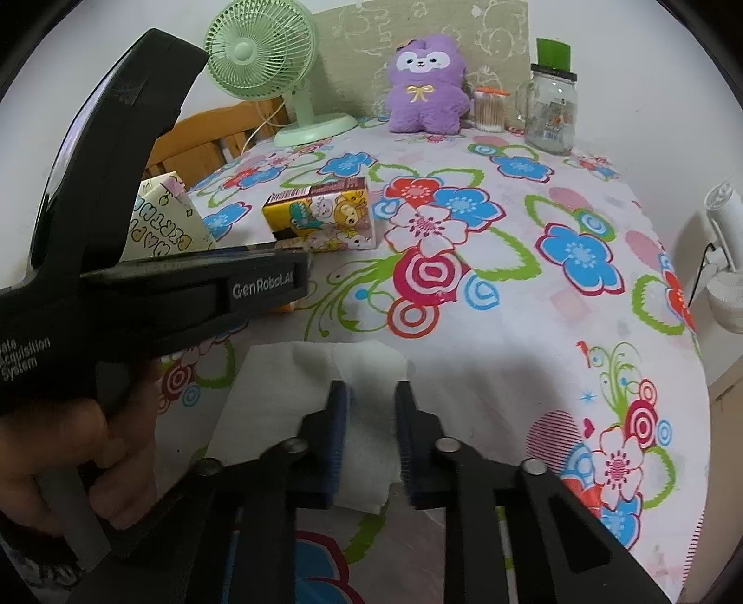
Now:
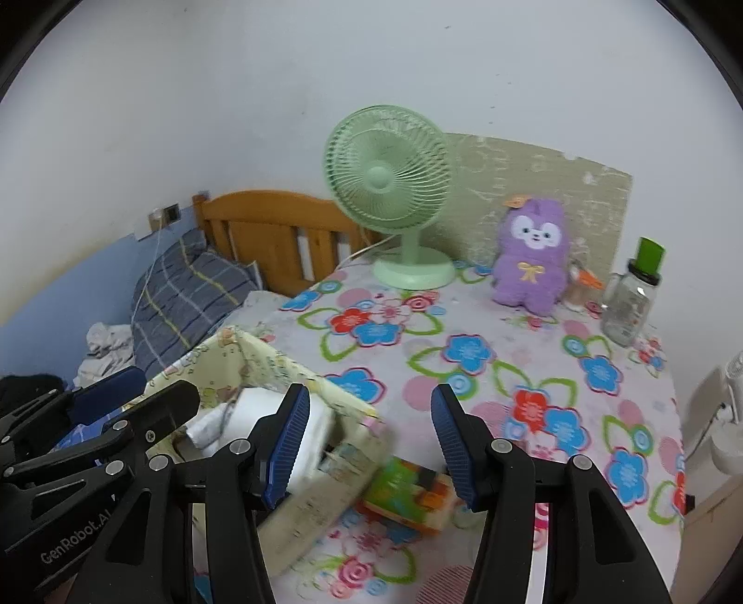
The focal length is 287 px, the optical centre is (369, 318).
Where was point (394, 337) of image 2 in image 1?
[275, 174]
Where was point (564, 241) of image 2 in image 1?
[456, 63]
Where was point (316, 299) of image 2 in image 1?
[217, 176]
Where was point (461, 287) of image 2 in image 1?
[359, 131]
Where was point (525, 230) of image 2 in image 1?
[409, 61]
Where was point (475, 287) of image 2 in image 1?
[374, 128]
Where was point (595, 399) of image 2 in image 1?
[511, 182]
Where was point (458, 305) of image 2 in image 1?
[349, 140]
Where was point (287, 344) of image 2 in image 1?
hidden
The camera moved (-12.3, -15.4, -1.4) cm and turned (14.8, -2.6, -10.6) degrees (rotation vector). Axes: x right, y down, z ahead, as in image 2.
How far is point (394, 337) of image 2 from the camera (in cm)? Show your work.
Same point in image 1: (275, 174)
Lens distortion: too large to triangulate
Depth by eye ≈ 41.8 cm
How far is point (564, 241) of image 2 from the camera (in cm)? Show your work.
Same point in image 1: (456, 63)
Lens distortion: too large to triangulate
Depth by eye ≈ 41.1 cm
